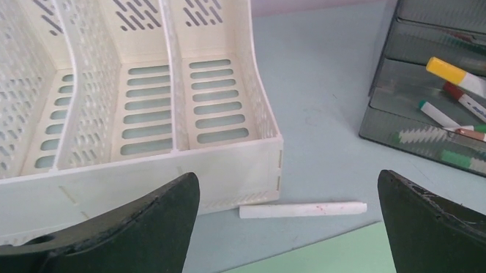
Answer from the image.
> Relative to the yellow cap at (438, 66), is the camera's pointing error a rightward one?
no
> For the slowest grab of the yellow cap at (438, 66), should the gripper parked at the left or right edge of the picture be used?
left
